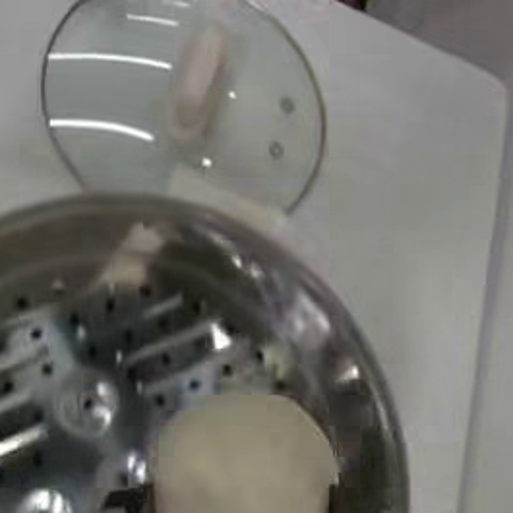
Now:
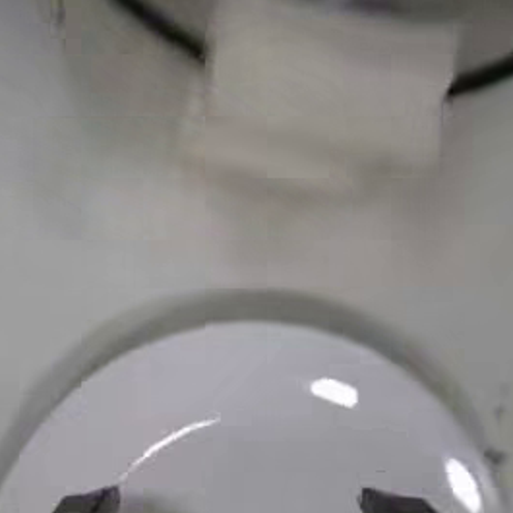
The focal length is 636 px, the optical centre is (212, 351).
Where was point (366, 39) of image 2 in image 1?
out of view
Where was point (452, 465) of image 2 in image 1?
out of view
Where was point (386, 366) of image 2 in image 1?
out of view
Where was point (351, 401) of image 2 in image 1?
out of view
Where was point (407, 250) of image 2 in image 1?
out of view
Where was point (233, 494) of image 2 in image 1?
out of view
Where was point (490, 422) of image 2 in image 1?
out of view
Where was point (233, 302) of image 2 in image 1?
out of view
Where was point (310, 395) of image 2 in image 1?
out of view
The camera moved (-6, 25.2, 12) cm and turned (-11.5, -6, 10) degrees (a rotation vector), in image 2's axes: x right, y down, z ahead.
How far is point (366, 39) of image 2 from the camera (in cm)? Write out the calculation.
Same point in image 1: out of view, so can't triangulate
Depth ≈ 20.0 cm
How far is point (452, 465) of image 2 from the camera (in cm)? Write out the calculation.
Same point in image 1: out of view, so can't triangulate
Depth ≈ 38.2 cm
